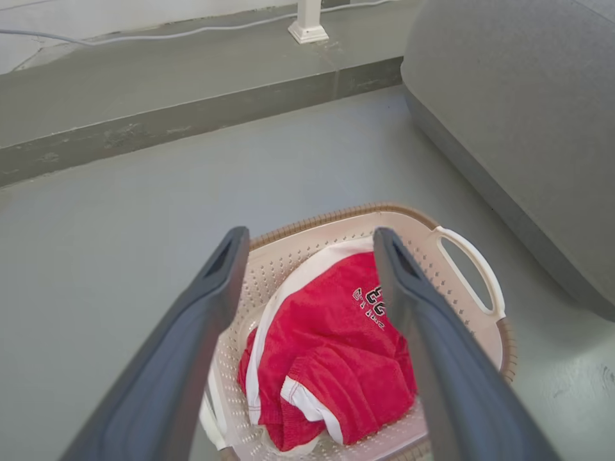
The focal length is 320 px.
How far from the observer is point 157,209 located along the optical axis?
51.7 cm

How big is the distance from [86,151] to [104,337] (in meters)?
0.33

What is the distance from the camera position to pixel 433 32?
0.46 m

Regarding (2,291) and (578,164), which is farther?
(2,291)

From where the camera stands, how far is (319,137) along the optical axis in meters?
0.62

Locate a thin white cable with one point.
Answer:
(135,38)

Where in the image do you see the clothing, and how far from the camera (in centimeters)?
(332, 358), 33.6 centimeters

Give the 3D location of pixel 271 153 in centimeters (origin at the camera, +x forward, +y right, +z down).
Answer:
(59.4, -6.9, -14.8)

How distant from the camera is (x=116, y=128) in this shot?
1.723ft

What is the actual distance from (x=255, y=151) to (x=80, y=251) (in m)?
0.34

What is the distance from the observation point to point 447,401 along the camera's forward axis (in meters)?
0.06

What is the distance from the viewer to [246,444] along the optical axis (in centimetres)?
28.1

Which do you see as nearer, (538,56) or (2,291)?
(538,56)

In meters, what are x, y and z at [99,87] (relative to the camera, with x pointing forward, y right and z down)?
(0.557, -0.390, -0.269)

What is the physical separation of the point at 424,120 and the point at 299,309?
408 millimetres

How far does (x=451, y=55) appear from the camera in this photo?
44.3 cm

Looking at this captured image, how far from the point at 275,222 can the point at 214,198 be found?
0.378 ft

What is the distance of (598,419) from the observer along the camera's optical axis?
0.39 metres

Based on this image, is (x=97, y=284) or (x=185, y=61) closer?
(x=97, y=284)
